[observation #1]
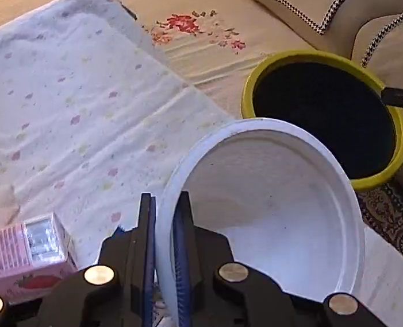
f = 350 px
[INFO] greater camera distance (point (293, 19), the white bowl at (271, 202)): Point (293, 19).
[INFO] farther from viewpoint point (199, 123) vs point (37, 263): Point (199, 123).
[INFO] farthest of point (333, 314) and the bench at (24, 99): The bench at (24, 99).
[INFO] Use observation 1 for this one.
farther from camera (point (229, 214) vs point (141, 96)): Point (141, 96).
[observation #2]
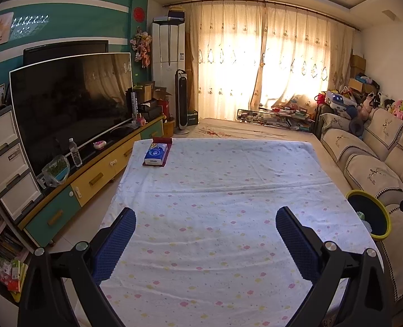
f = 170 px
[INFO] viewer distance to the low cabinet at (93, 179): 120.1 cm.
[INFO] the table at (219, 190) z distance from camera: 39.2 cm.
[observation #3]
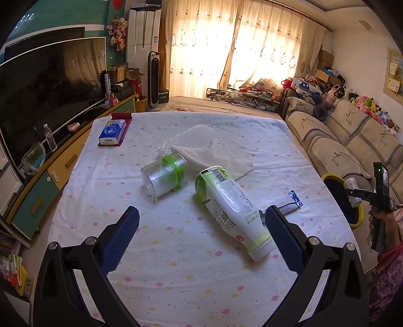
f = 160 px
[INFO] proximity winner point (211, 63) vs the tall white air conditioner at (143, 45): The tall white air conditioner at (143, 45).
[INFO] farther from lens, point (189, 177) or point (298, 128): Point (298, 128).
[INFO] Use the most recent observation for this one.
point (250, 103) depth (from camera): 229.2 cm.
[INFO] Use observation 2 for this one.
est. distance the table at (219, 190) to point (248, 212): 8.9 cm.
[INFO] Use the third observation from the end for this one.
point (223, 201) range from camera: 15.0 cm.
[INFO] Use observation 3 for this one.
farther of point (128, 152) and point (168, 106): Point (168, 106).
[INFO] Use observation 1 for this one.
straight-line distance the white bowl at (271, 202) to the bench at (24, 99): 31.9 cm.
